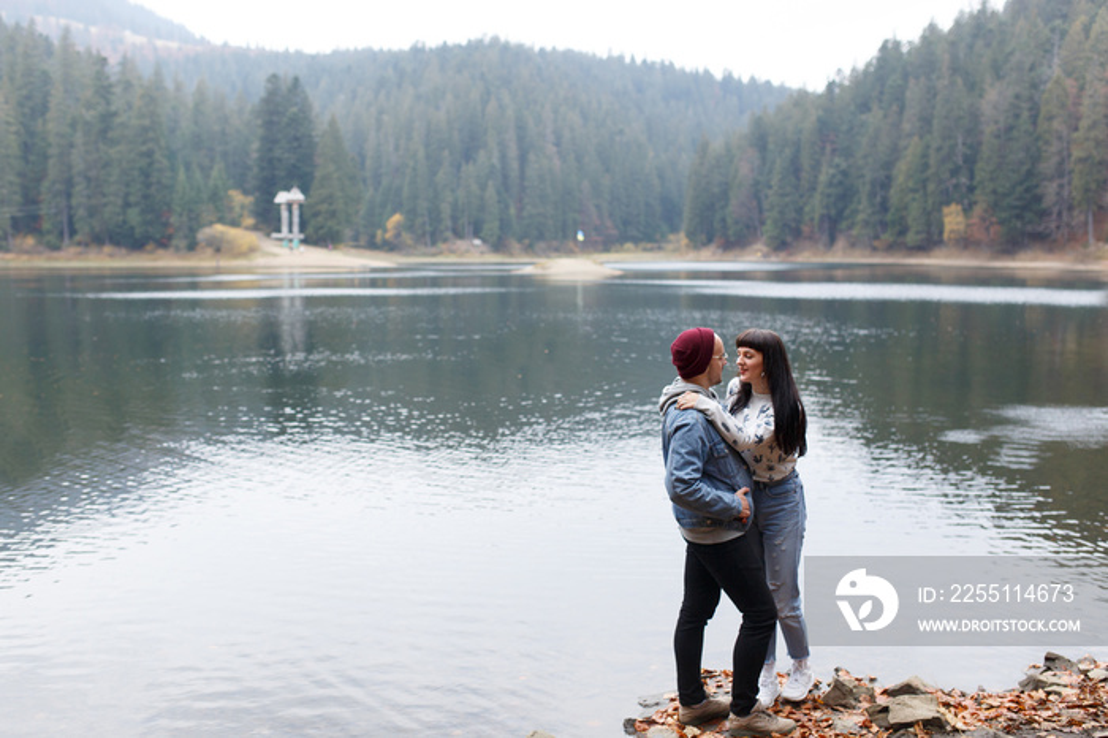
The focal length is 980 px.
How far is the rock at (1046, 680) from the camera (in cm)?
672.5
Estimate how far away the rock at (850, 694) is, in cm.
626.6
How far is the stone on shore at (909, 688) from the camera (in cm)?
628.5
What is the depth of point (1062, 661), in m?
7.22
